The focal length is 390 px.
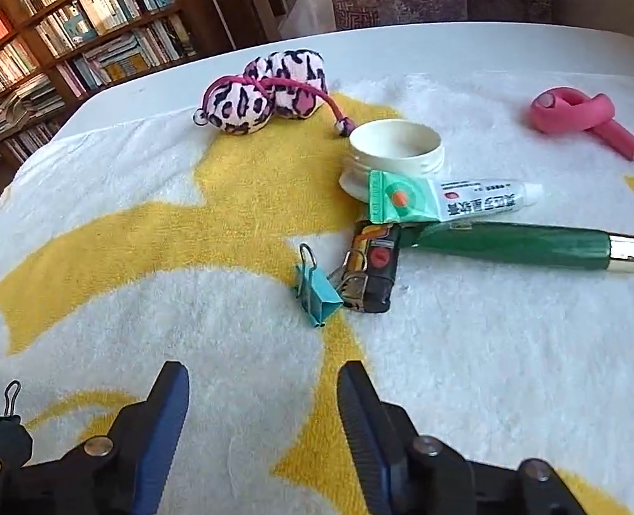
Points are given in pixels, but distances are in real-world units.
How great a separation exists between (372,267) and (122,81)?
178.3 cm

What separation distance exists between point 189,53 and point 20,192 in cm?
132.1

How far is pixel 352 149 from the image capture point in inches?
7.66

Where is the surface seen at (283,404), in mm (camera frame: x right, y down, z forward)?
(-12, 58, 147)

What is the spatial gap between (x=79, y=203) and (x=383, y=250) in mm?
254

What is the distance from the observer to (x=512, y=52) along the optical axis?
298 millimetres

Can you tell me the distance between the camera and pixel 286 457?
13.3 cm

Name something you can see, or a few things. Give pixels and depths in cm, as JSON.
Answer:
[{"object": "lighter", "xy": [374, 270], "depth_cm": 16.8}, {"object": "ointment tube", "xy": [447, 198], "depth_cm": 18.2}]

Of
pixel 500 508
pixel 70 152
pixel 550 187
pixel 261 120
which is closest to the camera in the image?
pixel 500 508

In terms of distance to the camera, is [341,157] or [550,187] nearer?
[550,187]

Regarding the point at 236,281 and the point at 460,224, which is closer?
the point at 460,224

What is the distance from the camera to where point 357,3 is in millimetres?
619

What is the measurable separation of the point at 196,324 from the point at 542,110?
24.3 cm

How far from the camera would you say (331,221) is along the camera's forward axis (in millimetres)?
204

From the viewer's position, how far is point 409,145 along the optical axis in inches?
8.02

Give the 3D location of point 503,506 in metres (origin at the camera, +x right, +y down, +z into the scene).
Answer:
(0.045, 0.055, 0.068)

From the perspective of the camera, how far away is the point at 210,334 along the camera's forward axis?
17.5 centimetres

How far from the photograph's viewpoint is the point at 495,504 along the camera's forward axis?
68mm
